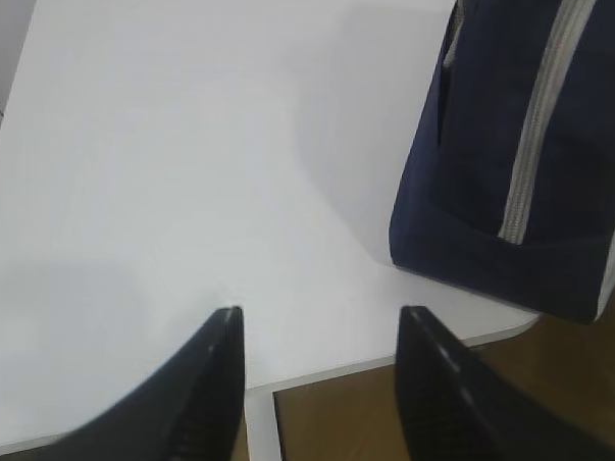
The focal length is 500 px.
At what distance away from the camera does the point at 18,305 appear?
382mm

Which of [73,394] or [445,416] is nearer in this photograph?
[445,416]

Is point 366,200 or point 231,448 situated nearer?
point 231,448

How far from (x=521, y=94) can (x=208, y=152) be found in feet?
0.970

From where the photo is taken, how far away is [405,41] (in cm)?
52.2

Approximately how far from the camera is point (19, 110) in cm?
51.9

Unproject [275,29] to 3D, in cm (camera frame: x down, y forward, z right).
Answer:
(-22.8, 56.1, -3.6)

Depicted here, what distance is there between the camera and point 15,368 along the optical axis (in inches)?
13.87

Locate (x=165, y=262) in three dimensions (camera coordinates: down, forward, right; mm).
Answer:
(25, 391, -110)

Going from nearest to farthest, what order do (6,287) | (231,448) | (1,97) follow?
1. (231,448)
2. (6,287)
3. (1,97)

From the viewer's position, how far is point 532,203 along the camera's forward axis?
0.823 ft

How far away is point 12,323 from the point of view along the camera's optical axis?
37.3 cm

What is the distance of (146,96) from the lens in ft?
1.682

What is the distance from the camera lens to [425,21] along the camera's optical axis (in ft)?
1.762

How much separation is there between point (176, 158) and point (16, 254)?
5.90 inches

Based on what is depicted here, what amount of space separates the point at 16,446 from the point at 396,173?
33.0cm

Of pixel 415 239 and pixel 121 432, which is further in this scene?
pixel 415 239

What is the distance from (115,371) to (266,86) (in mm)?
303

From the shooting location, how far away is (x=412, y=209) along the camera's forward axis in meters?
0.306

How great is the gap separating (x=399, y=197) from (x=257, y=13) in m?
0.348

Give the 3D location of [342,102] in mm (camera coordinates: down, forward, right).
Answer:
(-123, 478, 33)

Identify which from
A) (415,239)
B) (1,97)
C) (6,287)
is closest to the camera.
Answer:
(415,239)

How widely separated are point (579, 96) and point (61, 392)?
34.8 cm
